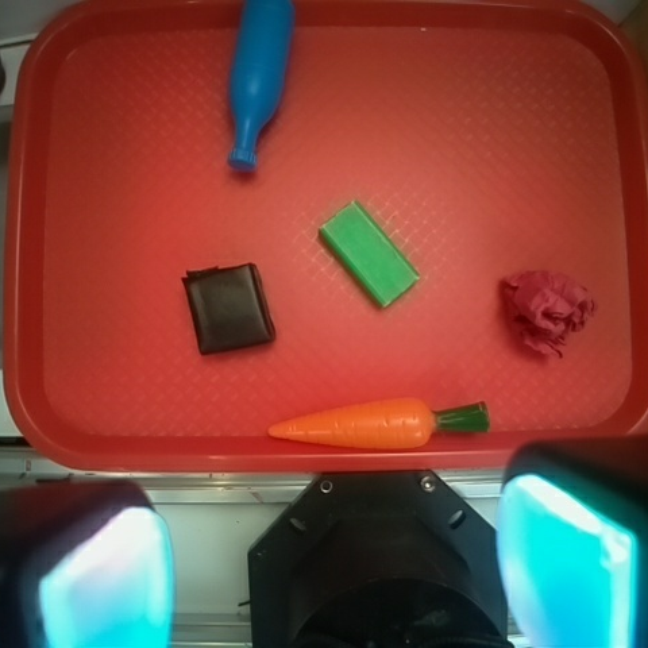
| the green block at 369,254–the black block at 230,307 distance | 8.6 cm. |
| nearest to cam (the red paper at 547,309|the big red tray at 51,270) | The red paper. |
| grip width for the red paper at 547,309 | 4.9 cm. |
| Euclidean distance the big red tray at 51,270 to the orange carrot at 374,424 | 22.0 cm. |
